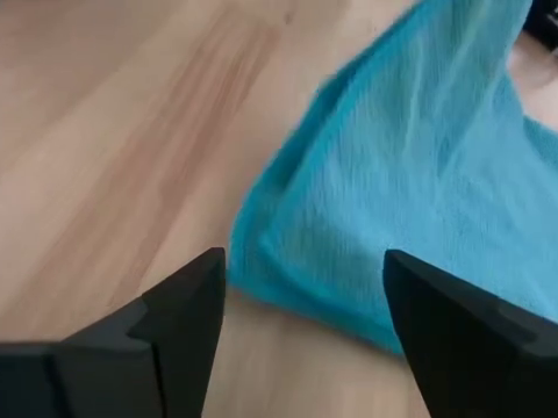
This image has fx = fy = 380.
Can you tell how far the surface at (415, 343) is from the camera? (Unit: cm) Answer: about 9.0 centimeters
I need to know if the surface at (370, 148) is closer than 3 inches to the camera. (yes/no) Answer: no
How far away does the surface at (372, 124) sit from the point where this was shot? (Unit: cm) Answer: about 18.4 centimeters
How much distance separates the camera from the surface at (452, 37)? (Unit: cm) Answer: about 21.9 centimeters
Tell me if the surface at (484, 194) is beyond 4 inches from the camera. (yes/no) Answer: yes
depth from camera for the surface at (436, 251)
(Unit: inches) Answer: about 6.7 inches
